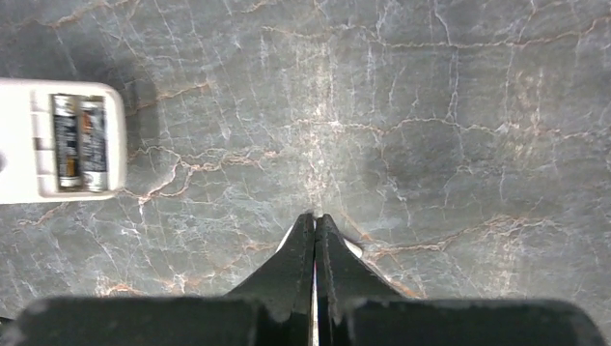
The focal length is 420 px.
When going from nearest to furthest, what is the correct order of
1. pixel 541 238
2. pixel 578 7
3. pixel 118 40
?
pixel 578 7, pixel 541 238, pixel 118 40

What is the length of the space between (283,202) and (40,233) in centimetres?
17.2

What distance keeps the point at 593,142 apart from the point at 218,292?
192 mm

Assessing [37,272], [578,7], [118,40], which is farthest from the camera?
[37,272]

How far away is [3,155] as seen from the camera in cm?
17.8

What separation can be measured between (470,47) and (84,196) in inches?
7.14

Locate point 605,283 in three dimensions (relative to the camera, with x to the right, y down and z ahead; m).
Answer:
(0.122, 0.045, 0.164)

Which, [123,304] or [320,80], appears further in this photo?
[320,80]

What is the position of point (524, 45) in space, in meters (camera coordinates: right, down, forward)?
(0.080, -0.046, 0.149)

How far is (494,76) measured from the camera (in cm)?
15.6

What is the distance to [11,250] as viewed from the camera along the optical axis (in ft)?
0.927

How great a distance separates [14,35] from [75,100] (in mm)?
80

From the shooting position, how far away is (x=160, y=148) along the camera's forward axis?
0.217m

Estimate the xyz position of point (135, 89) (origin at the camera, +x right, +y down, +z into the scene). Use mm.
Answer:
(-85, -42, 211)

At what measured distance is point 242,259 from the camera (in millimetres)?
220

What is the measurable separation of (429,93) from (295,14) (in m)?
0.064

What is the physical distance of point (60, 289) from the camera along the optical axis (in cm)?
27.7

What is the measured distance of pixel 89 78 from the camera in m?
0.219

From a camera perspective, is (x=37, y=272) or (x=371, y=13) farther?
(x=37, y=272)

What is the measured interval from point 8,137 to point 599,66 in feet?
0.760

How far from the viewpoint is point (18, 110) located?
0.577 ft

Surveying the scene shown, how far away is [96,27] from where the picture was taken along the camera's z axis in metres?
0.208
